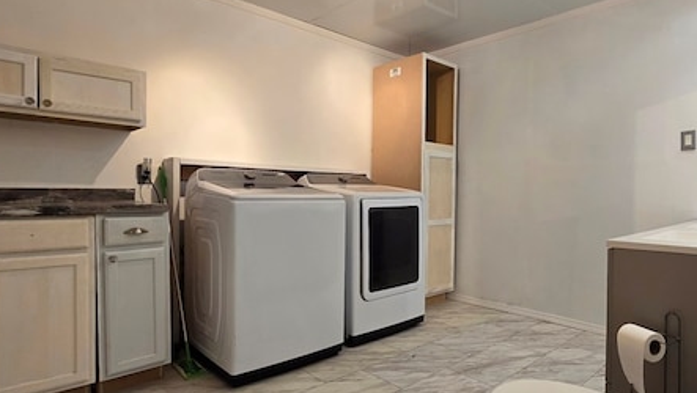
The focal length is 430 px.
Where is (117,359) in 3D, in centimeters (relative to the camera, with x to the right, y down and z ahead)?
(-112, 80, 216)

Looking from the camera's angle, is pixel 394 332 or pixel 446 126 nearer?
pixel 394 332

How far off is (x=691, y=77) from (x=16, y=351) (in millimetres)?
3877

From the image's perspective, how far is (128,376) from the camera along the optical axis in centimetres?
224

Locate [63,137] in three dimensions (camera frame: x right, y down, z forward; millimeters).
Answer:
(-1554, -318, 2513)

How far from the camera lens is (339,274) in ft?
8.58

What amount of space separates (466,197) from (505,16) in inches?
60.2

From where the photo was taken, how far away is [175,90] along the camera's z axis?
2897mm

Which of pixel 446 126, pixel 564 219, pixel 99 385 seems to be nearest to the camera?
pixel 99 385

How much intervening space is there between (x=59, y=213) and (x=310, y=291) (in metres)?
1.26

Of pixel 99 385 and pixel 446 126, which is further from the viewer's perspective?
pixel 446 126

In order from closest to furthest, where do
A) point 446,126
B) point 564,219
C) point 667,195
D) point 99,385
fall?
point 99,385 < point 667,195 < point 564,219 < point 446,126

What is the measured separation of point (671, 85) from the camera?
2637mm

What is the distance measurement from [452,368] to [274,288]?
112cm

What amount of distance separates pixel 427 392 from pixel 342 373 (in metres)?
0.51

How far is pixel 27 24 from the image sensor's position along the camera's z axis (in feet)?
8.01

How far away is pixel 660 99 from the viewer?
269 cm

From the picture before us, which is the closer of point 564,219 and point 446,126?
point 564,219

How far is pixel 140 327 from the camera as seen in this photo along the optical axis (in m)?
2.25

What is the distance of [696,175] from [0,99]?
3.78 metres

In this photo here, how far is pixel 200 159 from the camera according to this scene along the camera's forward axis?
294 centimetres

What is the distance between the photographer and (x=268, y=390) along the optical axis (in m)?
2.19

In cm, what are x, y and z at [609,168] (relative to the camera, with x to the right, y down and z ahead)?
(187, -19, 292)
